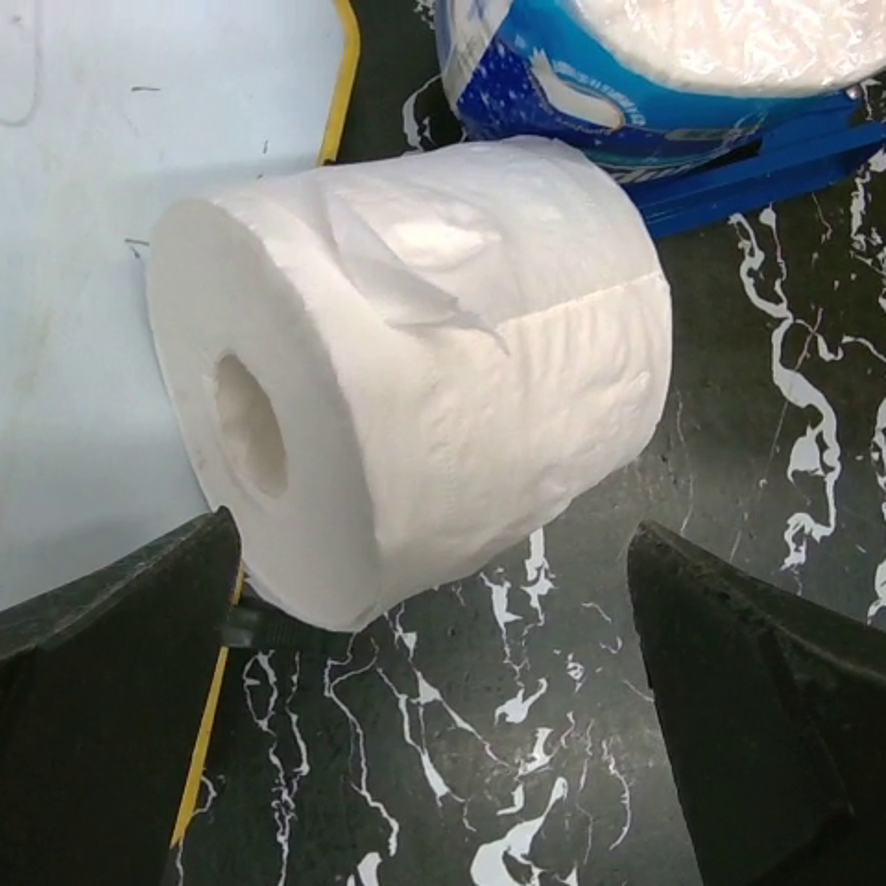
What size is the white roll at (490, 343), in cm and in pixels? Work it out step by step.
Real size ≈ 14.2 cm
Endpoints: (187, 442), (668, 286)
Size in the image = √((668 − 187)² + (442 − 286)²) = 506 px
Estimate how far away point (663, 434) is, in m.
0.28
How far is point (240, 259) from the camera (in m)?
0.15
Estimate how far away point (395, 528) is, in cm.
14.6
